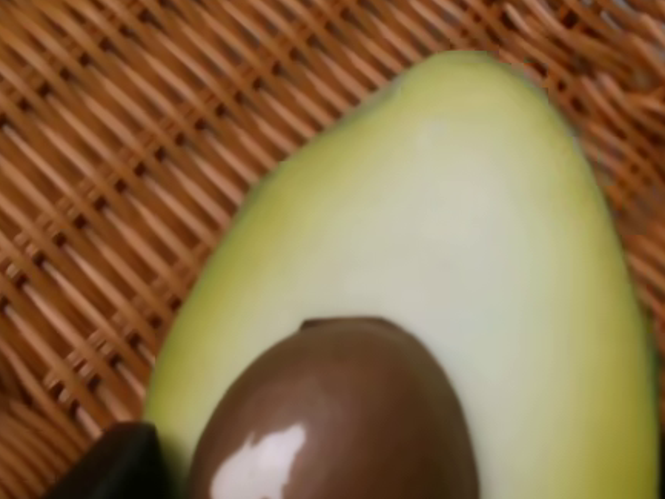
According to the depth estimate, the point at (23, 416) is 6.5 inches from the camera.
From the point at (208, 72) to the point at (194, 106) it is 0.3 inches.
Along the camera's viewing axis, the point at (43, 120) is 7.3 inches out.
